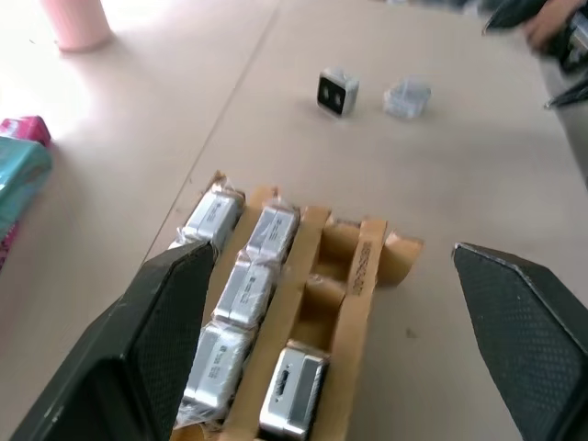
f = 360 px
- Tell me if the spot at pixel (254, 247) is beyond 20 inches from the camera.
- no
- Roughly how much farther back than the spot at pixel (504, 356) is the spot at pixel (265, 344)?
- 4.9 inches
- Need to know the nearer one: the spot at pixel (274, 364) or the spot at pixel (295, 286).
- the spot at pixel (274, 364)
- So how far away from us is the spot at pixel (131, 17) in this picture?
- 20.3 inches
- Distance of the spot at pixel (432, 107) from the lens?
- 16.6 inches
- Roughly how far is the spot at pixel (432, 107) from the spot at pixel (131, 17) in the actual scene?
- 17.2 inches
